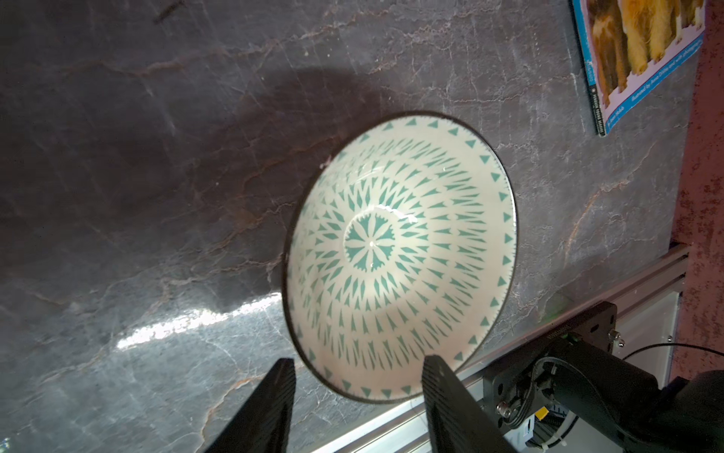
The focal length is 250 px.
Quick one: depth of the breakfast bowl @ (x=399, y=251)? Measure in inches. ~6 in
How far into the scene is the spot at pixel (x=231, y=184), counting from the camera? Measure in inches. ~5 in
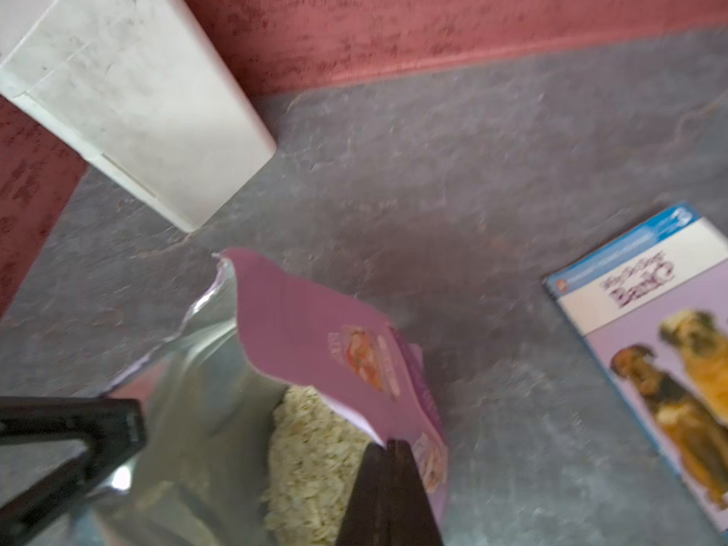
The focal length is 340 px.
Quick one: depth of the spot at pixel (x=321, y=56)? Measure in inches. ~23 in
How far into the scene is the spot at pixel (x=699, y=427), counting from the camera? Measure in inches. ~10 in
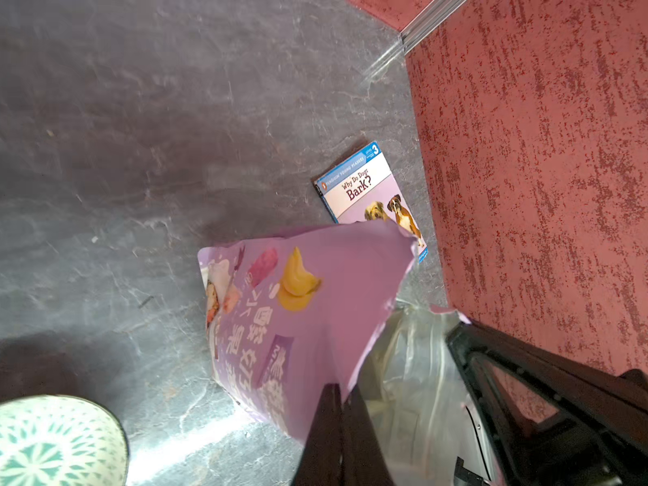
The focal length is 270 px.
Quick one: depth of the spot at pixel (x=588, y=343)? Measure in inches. ~17 in
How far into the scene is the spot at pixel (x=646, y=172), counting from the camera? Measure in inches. ~15 in
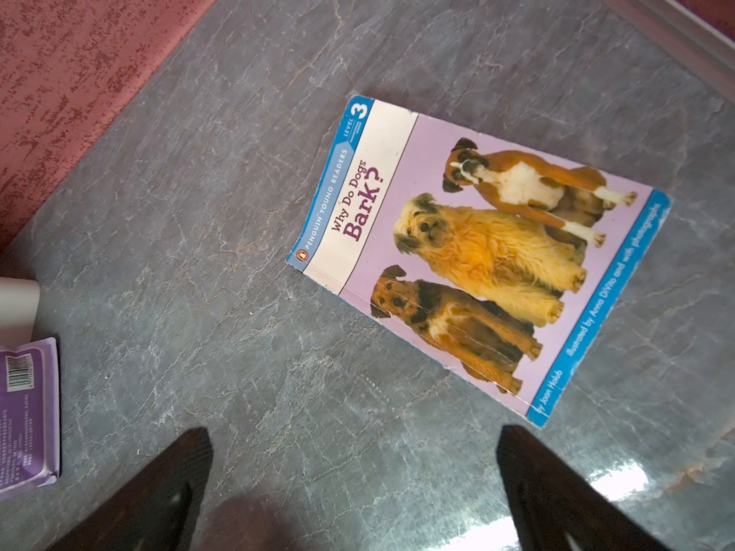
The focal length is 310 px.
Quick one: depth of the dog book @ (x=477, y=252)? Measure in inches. ~9 in
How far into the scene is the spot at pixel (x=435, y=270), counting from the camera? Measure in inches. ~9 in
